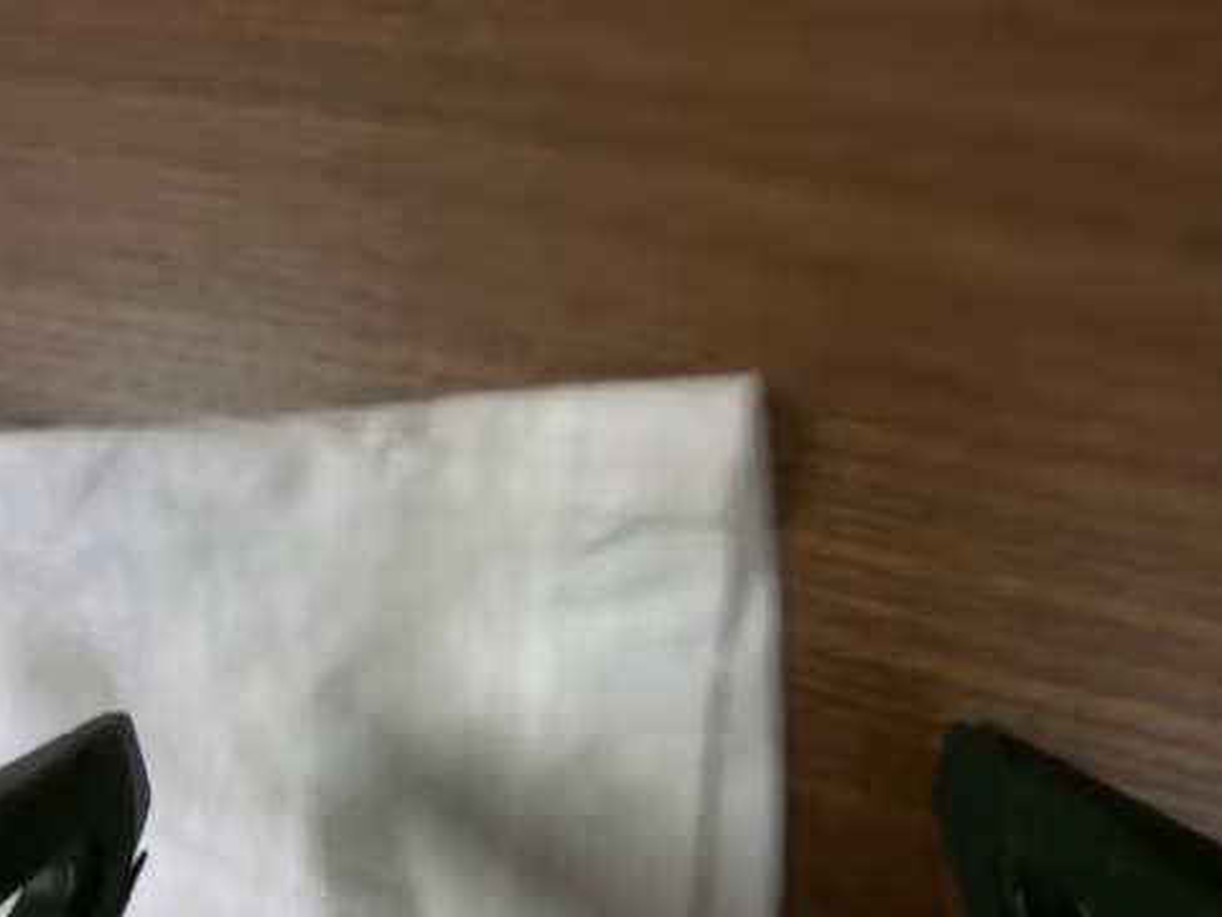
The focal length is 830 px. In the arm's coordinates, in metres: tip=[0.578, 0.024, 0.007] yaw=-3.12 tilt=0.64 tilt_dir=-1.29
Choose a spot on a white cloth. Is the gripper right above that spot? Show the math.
White cloth: pixel (416, 610)
Where the gripper would land: (580, 738)
Gap right in the picture: about -0.025 m
Gap up in the picture: about 0.018 m
Picture right, in the arm's axes = (cos(yaw), sin(yaw)) = (cos(-3.12), sin(-3.12)) = (-1.000, -0.022)
Picture up, in the arm's axes = (-sin(yaw), cos(yaw)) = (0.022, -1.000)
Move = gap right * picture right + gap up * picture up = -0.025 * (-1.000, -0.022) + 0.018 * (0.022, -1.000) = (0.025, -0.017) m
Target = tip + move = (0.578, 0.024) + (0.025, -0.017) = (0.603, 0.007) m
Distance to move = sqrt(0.025^2 + (-0.017)^2) = 0.030 m
Lined up (within 0.02 m)? 0.030 >= 0.02, so no
